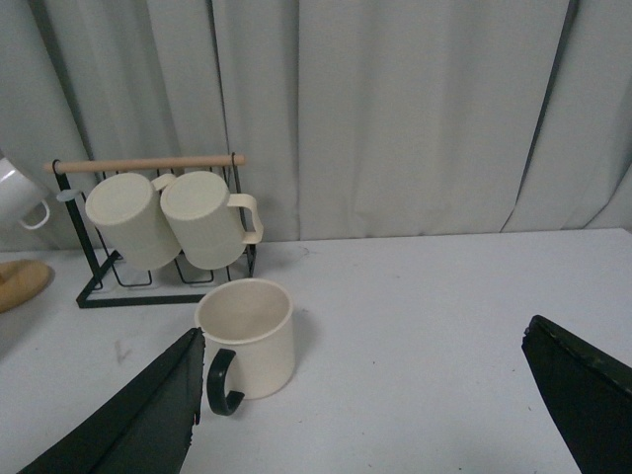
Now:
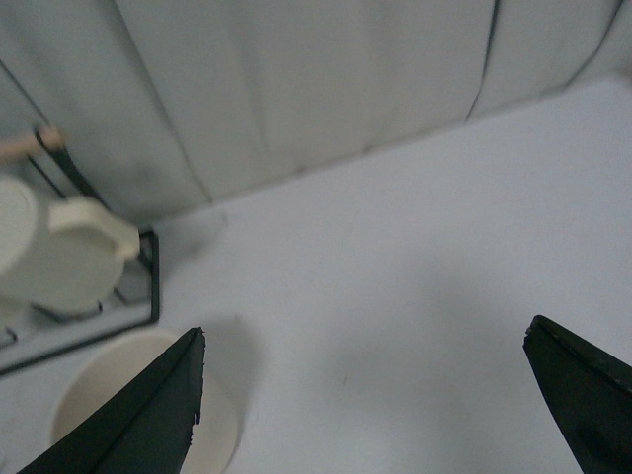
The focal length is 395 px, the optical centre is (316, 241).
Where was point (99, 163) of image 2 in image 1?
[244, 187]
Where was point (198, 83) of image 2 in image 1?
[325, 154]
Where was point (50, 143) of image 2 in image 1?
[238, 161]
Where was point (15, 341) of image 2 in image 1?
[149, 284]
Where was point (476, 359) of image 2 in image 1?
[471, 373]
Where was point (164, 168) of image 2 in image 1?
[280, 203]
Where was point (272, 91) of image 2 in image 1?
[368, 171]
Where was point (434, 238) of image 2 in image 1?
[458, 297]
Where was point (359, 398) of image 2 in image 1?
[382, 374]
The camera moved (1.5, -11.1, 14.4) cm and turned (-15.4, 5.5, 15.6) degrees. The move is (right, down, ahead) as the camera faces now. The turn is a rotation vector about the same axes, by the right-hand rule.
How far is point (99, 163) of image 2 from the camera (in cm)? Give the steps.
Match in image 1: (244, 187)
Lens distortion: small
Corrected for the turn = (244, 187) rotated by (15.4, -5.5, -15.6) degrees = (169, 100)
Parallax in x = 169 - 99 = 70 px
Pixels from centre = 169 - 316 = -147 px
Depth = (focal length * move right - pixels from centre * move ahead) / parallax = (395 * 1.5 - (-147) * 14.4) / 70 = (592.5 - (-2116.8)) / 70 = 2709.3 / 70 = 38.7 cm
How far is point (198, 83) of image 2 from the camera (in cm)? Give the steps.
Match in image 1: (325, 154)
Lens distortion: small
Corrected for the turn = (325, 154) rotated by (15.4, -5.5, -15.6) degrees = (244, 39)
Parallax in x = 244 - 198 = 46 px
Pixels from centre = 244 - 316 = -72 px
Depth = (focal length * move right - pixels from centre * move ahead) / parallax = (395 * 1.5 - (-72) * 14.4) / 46 = (592.5 - (-1036.8)) / 46 = 1629.3 / 46 = 35.4 cm
